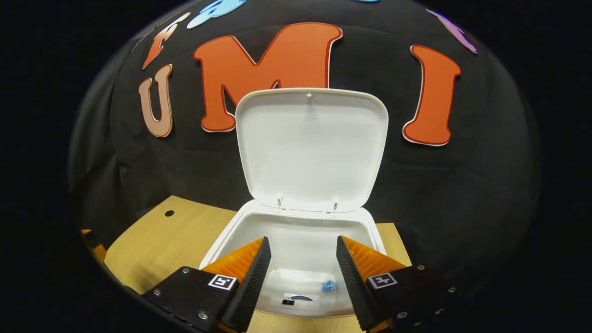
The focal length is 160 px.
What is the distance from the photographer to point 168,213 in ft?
1.748

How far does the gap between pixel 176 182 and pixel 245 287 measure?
733 mm

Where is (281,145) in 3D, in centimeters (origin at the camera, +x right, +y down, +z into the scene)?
(-1.8, -3.1, 20.3)

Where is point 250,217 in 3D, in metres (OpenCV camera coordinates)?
(-0.072, 0.090, 0.233)

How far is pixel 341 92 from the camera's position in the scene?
0.154m

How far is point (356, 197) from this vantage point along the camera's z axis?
0.727 ft

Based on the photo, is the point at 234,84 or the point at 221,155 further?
the point at 221,155

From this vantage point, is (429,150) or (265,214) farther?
(429,150)

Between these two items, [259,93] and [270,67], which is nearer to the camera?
[259,93]

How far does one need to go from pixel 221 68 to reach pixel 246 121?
228 mm

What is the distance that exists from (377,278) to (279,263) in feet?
1.099

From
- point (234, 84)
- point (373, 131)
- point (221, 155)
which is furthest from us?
point (221, 155)

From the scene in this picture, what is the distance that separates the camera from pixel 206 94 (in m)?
0.315

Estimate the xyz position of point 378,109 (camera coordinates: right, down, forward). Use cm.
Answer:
(9.1, -7.4, 15.3)

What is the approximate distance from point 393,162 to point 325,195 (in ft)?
0.799

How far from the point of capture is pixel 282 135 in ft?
0.643

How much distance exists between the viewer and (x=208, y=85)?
300 millimetres

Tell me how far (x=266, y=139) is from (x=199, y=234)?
50.6 cm

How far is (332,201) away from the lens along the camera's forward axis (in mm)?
233

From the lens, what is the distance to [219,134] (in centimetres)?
38.5

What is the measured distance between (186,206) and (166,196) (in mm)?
215

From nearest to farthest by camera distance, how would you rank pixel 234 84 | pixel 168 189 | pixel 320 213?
1. pixel 320 213
2. pixel 234 84
3. pixel 168 189

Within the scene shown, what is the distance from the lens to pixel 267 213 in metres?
0.239
